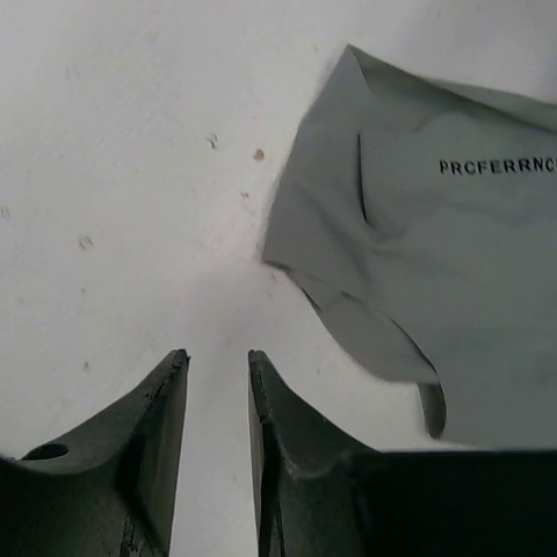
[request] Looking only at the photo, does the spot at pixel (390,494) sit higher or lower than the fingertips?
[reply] lower
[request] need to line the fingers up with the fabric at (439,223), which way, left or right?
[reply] right
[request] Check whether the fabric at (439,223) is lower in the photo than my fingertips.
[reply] no
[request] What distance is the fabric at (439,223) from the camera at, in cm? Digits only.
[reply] 26.0
